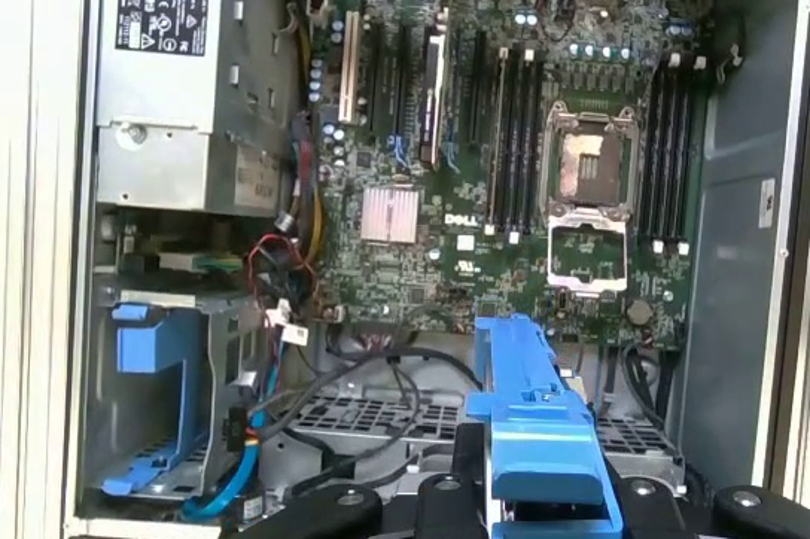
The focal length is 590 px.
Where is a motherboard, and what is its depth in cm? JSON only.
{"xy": [508, 128], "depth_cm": 48.0}
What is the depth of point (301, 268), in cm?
44.1
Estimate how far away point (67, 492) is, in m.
0.341
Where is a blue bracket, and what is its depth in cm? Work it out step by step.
Pixel: (547, 459)
Opposite edges: (492, 469), (601, 449)
Span in pixels = √((601 − 492)² + (469 − 449)²) = 111 px
Real span ≈ 2.0 cm
Distance = focal length × real span / span in pixels = 590 × 2.0 / 111 = 10.6 cm
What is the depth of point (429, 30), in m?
0.476
